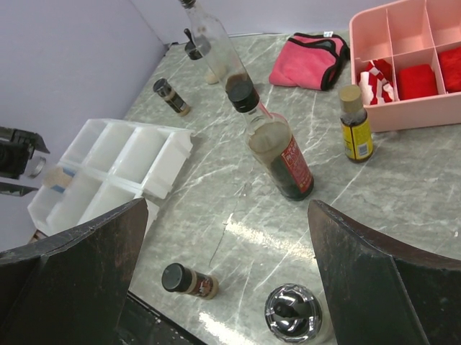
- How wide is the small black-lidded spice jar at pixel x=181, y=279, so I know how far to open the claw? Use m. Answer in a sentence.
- The small black-lidded spice jar at pixel x=181, y=279 measures 0.034 meters across.
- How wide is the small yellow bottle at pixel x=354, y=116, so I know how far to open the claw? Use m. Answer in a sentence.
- The small yellow bottle at pixel x=354, y=116 measures 0.036 meters across.
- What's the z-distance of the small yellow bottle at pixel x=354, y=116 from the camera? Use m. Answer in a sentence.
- The camera is separated from the small yellow bottle at pixel x=354, y=116 by 0.391 meters.
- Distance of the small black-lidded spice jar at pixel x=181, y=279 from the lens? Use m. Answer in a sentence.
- The z-distance from the camera to the small black-lidded spice jar at pixel x=181, y=279 is 0.400 meters.
